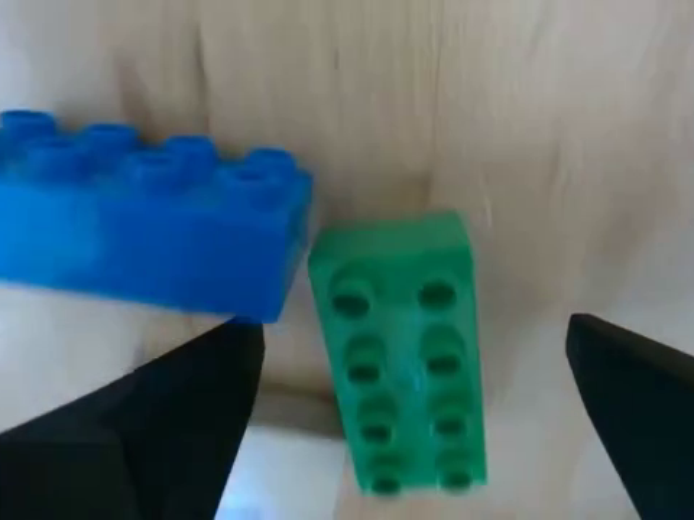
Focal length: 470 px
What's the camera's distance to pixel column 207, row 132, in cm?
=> 10.3 cm
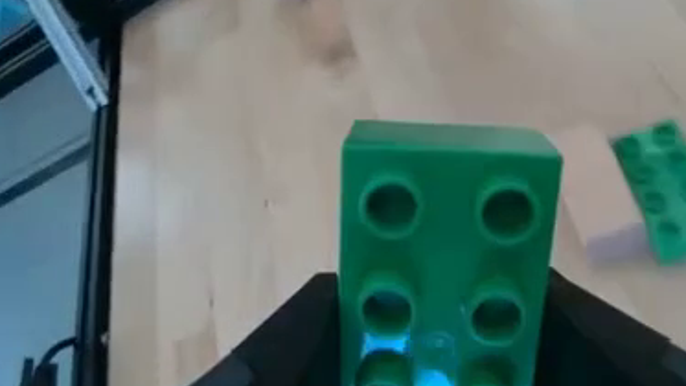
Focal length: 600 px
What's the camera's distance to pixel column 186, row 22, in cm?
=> 55.5 cm
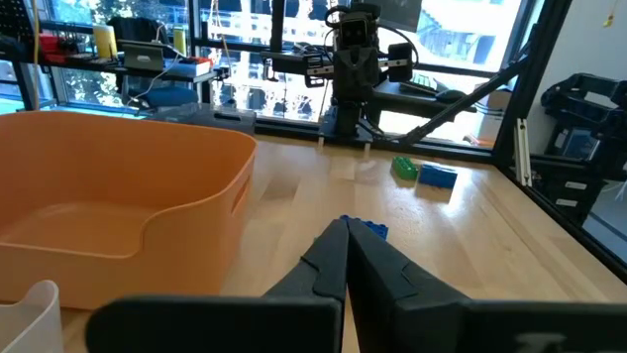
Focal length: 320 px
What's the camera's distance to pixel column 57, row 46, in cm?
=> 197.8 cm
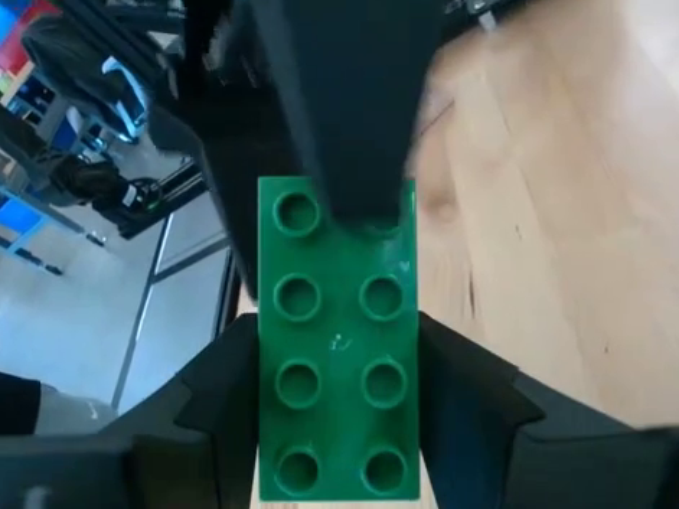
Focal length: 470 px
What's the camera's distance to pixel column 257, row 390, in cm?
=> 8.5 cm
